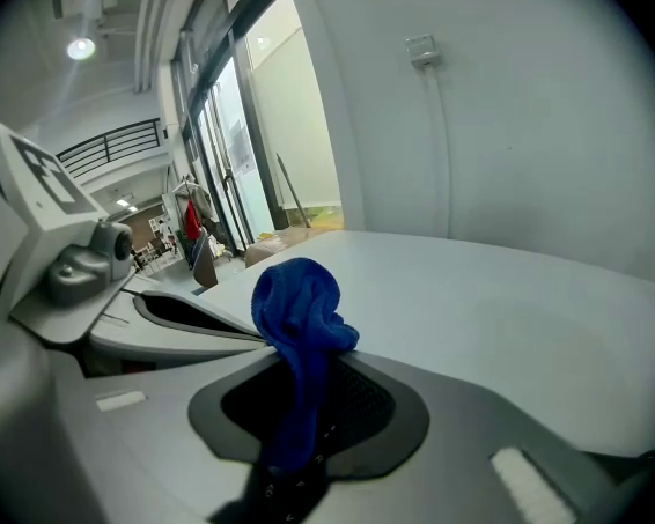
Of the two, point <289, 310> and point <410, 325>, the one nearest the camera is point <289, 310>.
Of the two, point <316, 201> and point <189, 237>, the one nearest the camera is point <316, 201>.
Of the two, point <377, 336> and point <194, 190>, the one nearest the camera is point <377, 336>.
